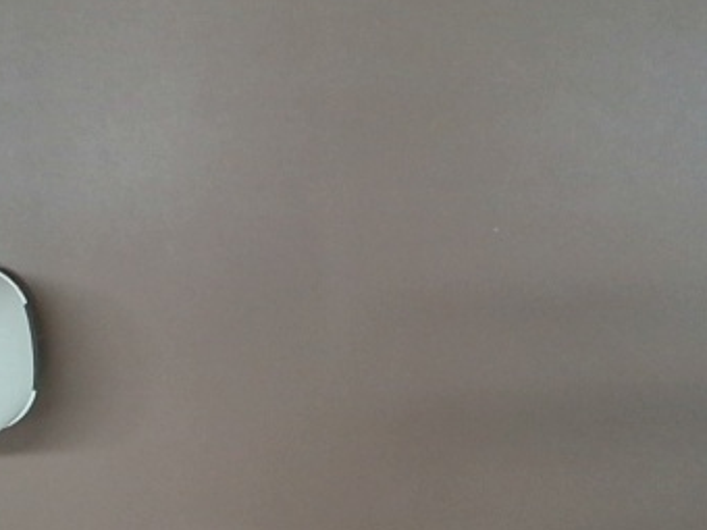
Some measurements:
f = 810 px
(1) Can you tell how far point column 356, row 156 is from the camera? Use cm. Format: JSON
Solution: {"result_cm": 64.2}
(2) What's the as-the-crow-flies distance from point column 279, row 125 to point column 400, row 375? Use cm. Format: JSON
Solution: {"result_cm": 22.0}
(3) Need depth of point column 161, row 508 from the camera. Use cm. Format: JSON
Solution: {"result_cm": 65.4}
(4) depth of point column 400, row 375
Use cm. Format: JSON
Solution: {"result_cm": 65.7}
